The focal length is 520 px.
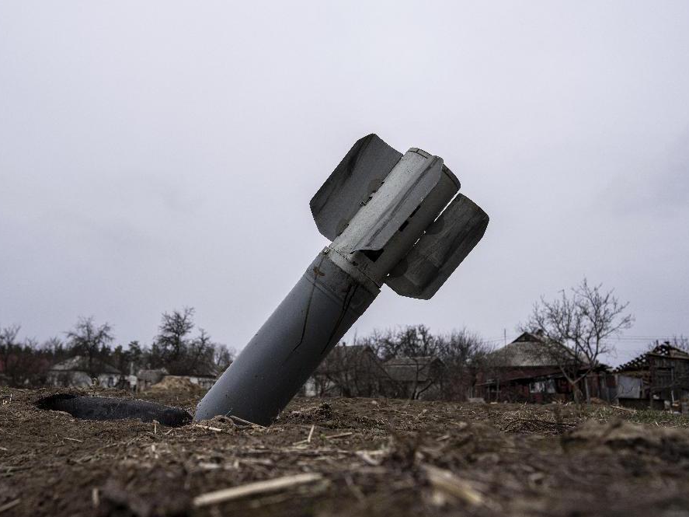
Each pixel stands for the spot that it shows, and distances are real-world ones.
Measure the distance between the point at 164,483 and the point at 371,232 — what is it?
158 inches

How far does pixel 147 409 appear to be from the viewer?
19.2 feet

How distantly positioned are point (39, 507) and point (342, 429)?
336cm

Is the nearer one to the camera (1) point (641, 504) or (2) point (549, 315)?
(1) point (641, 504)

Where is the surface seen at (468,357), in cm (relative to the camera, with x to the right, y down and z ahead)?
(880, 701, 3763)

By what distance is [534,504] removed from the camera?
6.07 ft

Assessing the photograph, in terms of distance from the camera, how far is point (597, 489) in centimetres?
210

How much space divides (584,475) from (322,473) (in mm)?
1158

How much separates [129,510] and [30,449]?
9.89 feet

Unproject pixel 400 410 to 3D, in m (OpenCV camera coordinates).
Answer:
(0.95, 2.60, 8.99)

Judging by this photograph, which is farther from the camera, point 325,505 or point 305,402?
point 305,402

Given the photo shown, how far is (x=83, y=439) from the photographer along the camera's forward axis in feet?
15.5

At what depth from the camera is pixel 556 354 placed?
26742 mm

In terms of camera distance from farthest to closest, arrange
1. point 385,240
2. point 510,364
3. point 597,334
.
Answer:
point 510,364
point 597,334
point 385,240

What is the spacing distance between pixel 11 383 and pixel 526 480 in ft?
109

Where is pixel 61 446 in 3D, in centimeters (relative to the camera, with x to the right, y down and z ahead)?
(-248, 165, 446)

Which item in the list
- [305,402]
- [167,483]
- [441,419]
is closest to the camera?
[167,483]

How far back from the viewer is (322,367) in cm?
2724

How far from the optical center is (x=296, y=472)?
269 centimetres

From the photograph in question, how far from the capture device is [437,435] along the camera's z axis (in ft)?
11.9

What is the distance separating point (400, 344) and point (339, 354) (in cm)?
1217

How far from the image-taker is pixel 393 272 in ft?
21.1

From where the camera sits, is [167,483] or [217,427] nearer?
[167,483]
